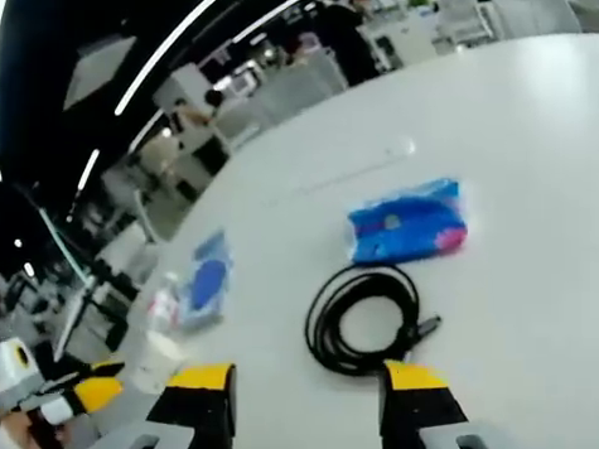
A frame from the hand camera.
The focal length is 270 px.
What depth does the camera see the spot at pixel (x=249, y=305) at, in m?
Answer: Approximately 0.345 m
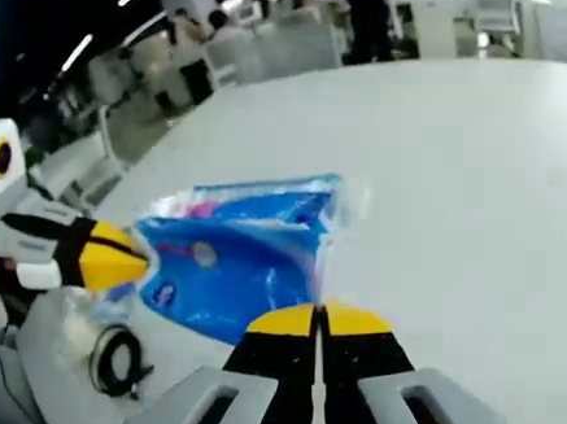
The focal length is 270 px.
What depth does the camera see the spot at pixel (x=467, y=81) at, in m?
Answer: Approximately 0.481 m
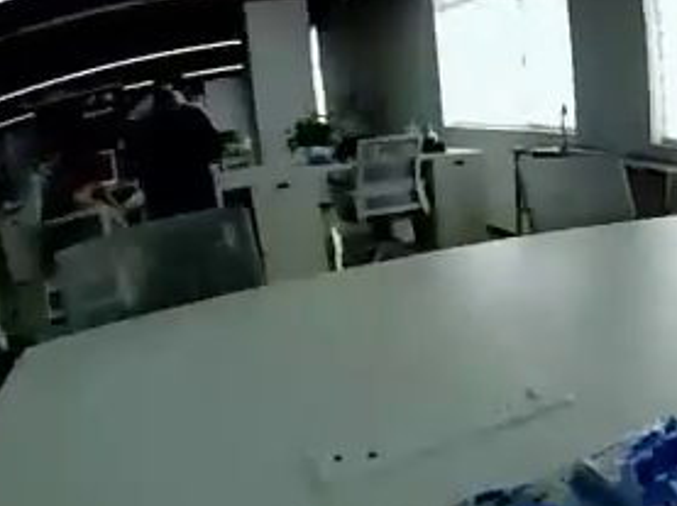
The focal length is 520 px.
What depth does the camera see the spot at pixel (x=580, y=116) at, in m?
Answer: Approximately 2.934 m
